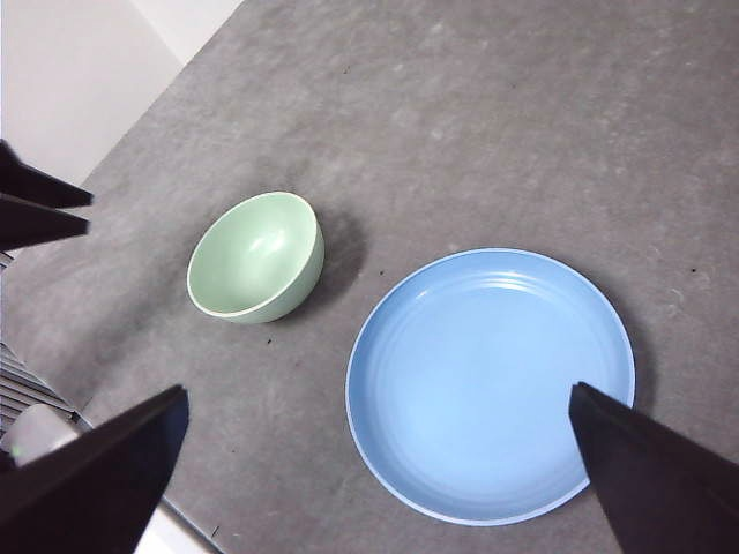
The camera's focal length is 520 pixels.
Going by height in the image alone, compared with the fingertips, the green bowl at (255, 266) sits higher.
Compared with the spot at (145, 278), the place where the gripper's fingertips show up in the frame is lower.
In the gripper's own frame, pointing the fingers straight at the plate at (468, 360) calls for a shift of 66 millimetres to the right and 128 millimetres down.
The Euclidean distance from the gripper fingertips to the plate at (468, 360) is 275 millimetres.
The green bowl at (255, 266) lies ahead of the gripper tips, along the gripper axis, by 402 millimetres.
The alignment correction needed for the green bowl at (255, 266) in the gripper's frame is 127 millimetres to the left and 114 millimetres down.
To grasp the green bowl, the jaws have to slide left.
